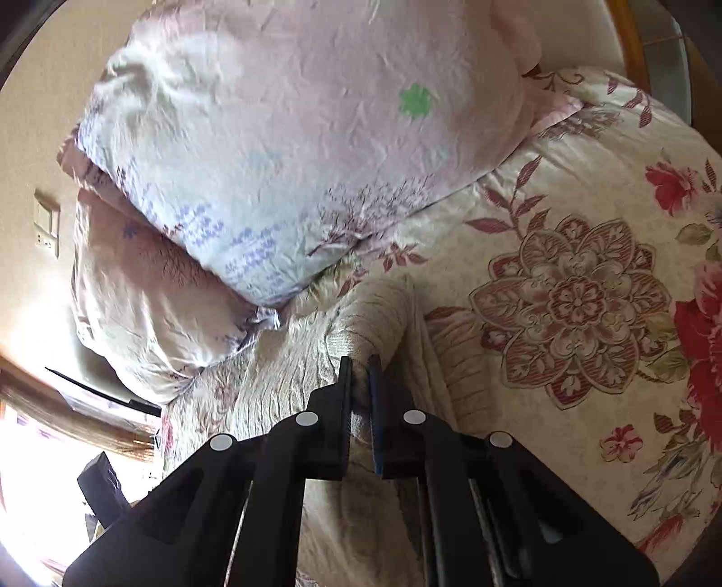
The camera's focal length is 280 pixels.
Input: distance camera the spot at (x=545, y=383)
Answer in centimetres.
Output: 13.7
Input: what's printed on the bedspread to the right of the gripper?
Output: red flowers, leaves and a medallion-like motif
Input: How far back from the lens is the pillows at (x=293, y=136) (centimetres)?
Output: 15.8
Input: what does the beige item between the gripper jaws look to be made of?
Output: It looks like a soft knitted fabric.
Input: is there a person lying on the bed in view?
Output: No, there's nobody visible on the bed.
